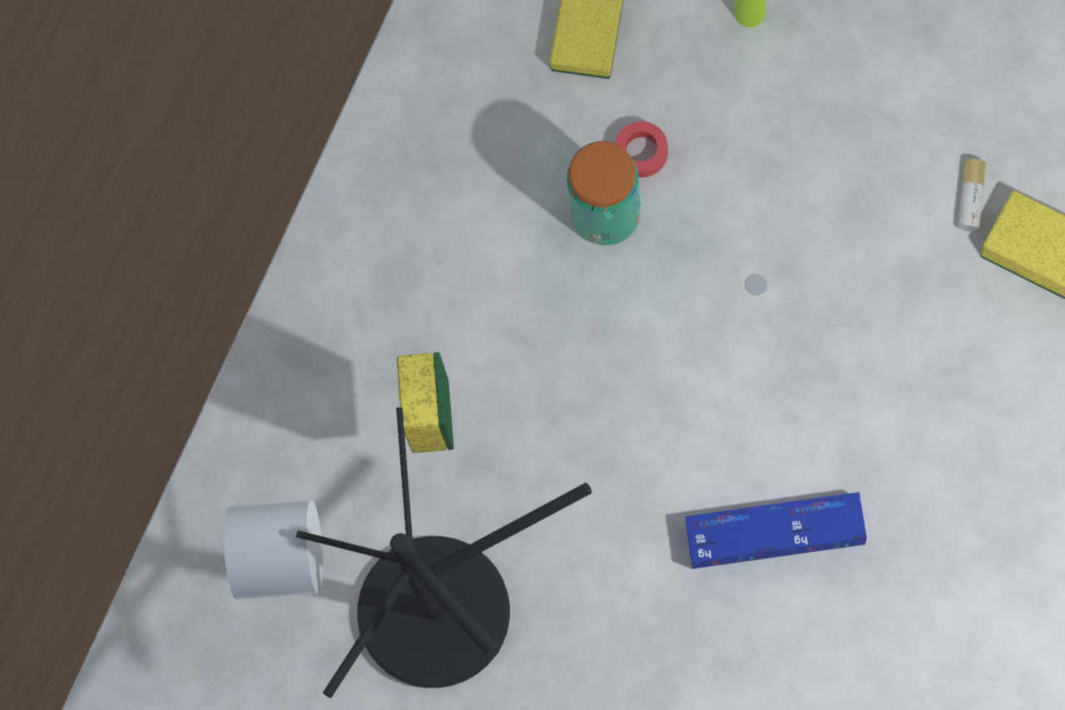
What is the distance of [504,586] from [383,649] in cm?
13.3

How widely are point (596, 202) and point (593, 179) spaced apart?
0.02 metres

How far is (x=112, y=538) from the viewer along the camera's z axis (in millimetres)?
3797

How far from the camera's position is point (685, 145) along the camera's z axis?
314.8 cm

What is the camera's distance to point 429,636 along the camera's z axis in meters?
3.02

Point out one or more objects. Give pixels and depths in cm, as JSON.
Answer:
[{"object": "box", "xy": [775, 530], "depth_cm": 300.8}, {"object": "jar", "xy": [604, 193], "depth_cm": 299.6}]

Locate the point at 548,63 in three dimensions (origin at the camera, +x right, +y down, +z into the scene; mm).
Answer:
(17, -298, 3178)

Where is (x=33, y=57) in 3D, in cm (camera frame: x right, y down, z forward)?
(-63.5, -37.8, 396.2)

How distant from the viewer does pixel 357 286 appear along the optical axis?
3129mm

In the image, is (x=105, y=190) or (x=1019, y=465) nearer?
(x=1019, y=465)

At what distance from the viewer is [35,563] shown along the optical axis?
12.450 feet

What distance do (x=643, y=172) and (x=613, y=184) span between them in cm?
13.4

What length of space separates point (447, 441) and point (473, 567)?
17.4 cm

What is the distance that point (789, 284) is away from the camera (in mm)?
3106

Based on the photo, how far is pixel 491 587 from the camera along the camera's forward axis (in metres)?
3.03

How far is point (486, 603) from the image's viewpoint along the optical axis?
3.03 m

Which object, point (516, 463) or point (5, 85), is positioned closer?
point (516, 463)
